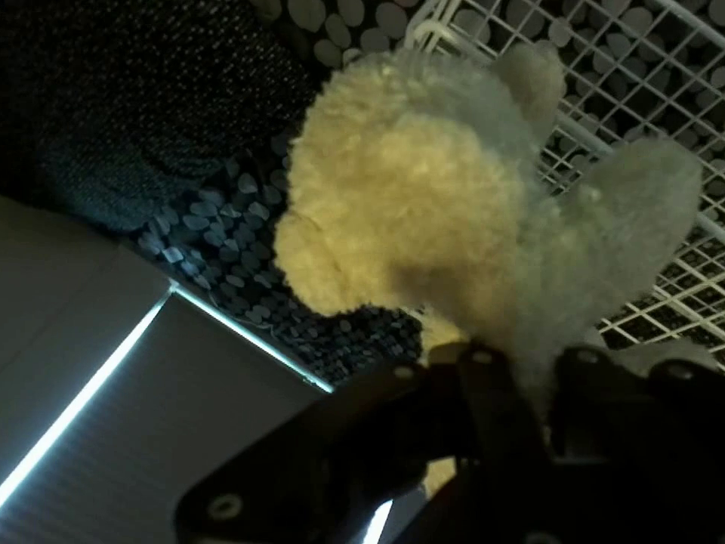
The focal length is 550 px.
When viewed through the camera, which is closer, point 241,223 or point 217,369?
point 241,223

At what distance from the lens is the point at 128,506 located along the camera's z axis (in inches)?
45.02

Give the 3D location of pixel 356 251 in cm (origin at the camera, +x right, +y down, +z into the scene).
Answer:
(-0.1, -0.6, 14.8)

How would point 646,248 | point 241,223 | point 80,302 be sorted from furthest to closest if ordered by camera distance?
point 80,302 → point 241,223 → point 646,248

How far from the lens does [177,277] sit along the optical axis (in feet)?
4.351

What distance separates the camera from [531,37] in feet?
1.945

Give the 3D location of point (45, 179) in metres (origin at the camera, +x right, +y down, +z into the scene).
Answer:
(-0.513, -0.150, 0.938)

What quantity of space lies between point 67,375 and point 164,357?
19.5cm

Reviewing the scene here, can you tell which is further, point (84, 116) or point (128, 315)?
point (128, 315)

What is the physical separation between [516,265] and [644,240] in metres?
0.034

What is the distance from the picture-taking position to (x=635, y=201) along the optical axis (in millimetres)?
135

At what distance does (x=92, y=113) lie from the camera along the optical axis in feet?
2.566

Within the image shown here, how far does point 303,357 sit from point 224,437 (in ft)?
0.839

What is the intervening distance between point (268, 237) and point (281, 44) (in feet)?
1.375

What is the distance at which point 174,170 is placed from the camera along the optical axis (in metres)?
0.852

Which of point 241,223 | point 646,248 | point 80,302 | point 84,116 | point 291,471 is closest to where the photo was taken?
point 291,471

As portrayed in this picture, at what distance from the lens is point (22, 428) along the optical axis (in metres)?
1.100

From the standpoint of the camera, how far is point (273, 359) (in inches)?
56.23

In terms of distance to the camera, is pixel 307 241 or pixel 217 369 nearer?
pixel 307 241

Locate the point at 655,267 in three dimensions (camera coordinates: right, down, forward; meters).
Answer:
(0.076, -0.001, 0.139)

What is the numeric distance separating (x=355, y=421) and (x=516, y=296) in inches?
2.12

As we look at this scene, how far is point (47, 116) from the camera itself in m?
0.820

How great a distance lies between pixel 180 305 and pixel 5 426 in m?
0.416
